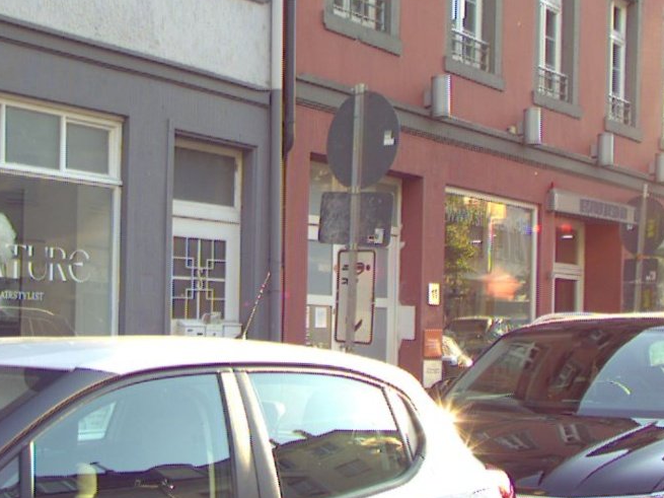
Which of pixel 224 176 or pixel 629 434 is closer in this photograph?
pixel 629 434

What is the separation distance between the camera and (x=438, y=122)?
39.4ft

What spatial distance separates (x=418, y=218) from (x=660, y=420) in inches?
278

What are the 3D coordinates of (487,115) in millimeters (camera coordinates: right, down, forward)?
(1774, -1534, 13055)

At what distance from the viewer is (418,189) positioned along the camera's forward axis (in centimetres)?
1195

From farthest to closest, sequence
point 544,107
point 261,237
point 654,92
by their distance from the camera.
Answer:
point 654,92 > point 544,107 > point 261,237

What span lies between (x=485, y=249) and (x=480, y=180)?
28.5 ft

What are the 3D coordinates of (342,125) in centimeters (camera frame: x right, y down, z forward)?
(3, -77, 678)

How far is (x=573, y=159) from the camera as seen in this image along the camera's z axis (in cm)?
1495

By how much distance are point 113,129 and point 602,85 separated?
380 inches

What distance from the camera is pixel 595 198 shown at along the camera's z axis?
15242mm

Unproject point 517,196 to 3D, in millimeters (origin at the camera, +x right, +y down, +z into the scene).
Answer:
(2251, -615, 13783)

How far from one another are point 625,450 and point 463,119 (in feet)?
27.0

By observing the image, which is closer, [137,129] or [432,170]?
[137,129]

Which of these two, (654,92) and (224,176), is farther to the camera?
(654,92)

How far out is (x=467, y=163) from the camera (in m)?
12.7

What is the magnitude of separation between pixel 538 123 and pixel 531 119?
0.10 m

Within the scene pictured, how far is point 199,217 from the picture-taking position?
29.5 feet

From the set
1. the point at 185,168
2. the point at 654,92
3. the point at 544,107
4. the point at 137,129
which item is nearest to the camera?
the point at 137,129

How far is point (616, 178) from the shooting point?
16.2 meters

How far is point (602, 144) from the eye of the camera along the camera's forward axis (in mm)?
15691

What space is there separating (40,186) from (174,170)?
1.57 metres

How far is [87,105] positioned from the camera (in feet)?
25.6
